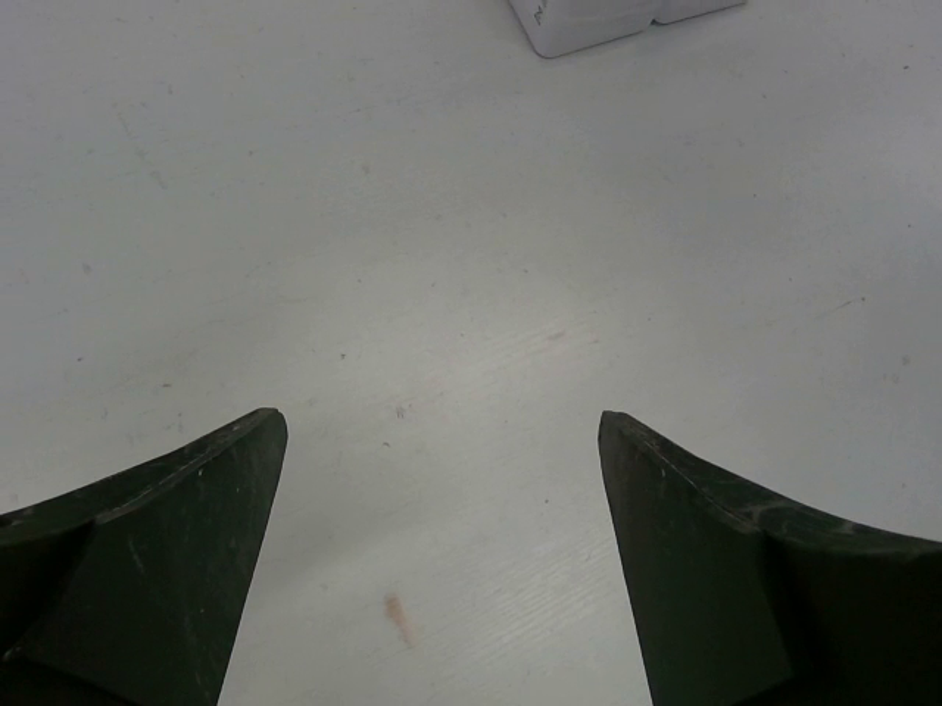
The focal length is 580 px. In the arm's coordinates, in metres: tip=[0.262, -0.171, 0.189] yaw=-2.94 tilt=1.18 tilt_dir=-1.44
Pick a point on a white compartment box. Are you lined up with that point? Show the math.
White compartment box: pixel (561, 25)
Where the gripper would land if it went straight down: (401, 478)
Offset right in the picture: about 0.089 m
Offset up in the picture: about 0.277 m
Picture right, in the arm's axes = (cos(yaw), sin(yaw)) = (cos(-2.94), sin(-2.94)) = (-0.980, -0.200)
Picture up, in the arm's axes = (-sin(yaw), cos(yaw)) = (0.200, -0.980)
Move = offset right * picture right + offset up * picture up = 0.089 * (-0.980, -0.200) + 0.277 * (0.200, -0.980) = (-0.032, -0.289) m
New position = tip + move = (0.262, -0.171) + (-0.032, -0.289) = (0.230, -0.460) m
Length of the move = sqrt((-0.032)^2 + (-0.289)^2) = 0.291 m
Lined up (within 0.02 m)? 0.291 >= 0.02, so no
